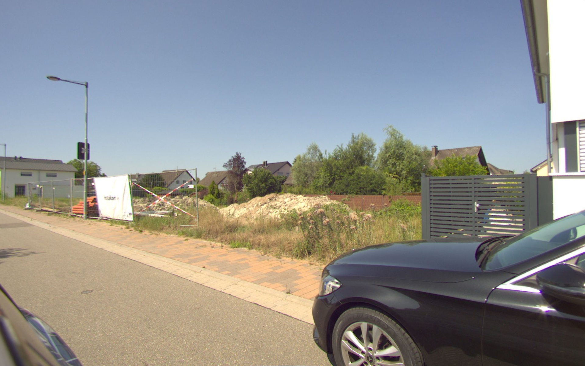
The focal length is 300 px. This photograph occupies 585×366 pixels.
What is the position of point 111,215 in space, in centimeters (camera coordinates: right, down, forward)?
(-741, 137, 1279)

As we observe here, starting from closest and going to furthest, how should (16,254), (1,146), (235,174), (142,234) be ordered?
(16,254)
(142,234)
(1,146)
(235,174)

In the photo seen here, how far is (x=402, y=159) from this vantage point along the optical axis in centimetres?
3706

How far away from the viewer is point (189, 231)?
8.89 meters

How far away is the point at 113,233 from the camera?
10.2 meters

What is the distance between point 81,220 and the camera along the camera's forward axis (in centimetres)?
1453

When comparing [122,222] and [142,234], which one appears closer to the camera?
[142,234]

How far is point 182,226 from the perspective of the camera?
1027 cm

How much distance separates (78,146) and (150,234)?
323 inches

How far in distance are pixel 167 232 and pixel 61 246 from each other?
2663 mm

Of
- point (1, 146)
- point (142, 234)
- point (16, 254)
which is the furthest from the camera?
point (1, 146)

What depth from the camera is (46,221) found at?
14.4m

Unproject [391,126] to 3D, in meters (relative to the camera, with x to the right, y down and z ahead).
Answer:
(12.91, -6.74, 37.91)

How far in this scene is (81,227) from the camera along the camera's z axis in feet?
38.7

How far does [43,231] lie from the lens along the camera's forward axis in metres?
11.2

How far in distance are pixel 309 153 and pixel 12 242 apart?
3771cm

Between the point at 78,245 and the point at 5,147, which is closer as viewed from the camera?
the point at 78,245

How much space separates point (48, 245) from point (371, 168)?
35603 millimetres

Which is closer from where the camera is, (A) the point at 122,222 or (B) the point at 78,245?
(B) the point at 78,245

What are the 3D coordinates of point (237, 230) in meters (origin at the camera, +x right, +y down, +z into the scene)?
(-1.53, 1.41, 9.21)

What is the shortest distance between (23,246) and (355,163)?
117 feet

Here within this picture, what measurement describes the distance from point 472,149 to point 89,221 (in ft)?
171

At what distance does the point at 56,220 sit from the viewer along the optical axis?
47.9 feet
